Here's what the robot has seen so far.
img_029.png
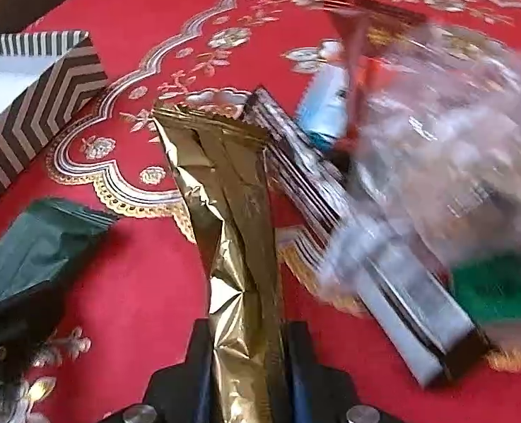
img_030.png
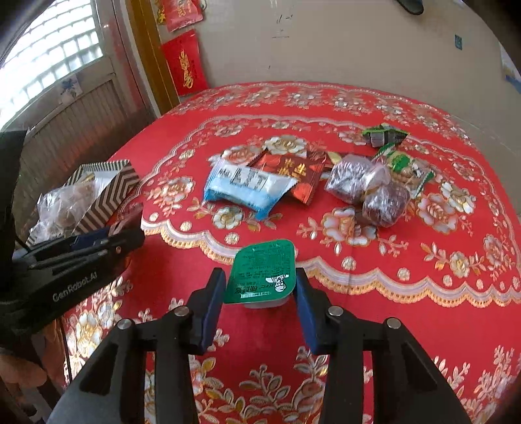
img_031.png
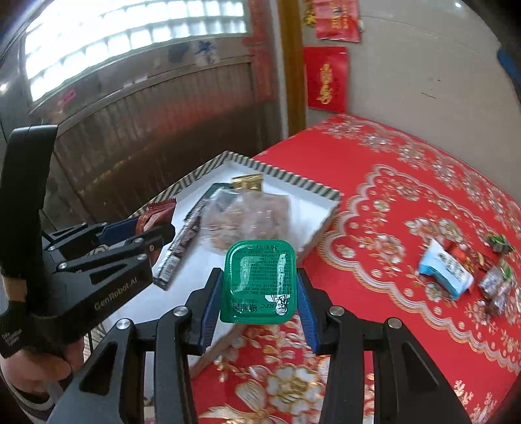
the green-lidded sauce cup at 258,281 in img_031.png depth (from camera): 11 cm.
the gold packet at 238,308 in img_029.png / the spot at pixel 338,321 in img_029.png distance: 5 cm.
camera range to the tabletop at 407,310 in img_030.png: 11 cm.
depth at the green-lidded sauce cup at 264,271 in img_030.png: 12 cm.
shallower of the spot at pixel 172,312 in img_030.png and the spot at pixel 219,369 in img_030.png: The spot at pixel 172,312 in img_030.png.
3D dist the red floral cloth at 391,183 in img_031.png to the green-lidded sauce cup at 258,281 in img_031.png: 33 cm.
